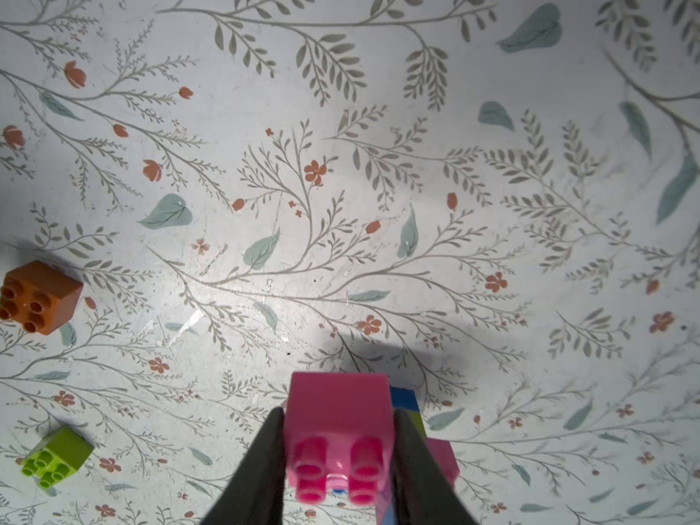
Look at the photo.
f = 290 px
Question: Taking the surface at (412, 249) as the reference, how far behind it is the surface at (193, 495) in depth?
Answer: 0.082 m.

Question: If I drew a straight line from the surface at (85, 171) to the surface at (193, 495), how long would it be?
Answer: 0.276 m.

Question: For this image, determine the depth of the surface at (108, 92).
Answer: 0.155 m.

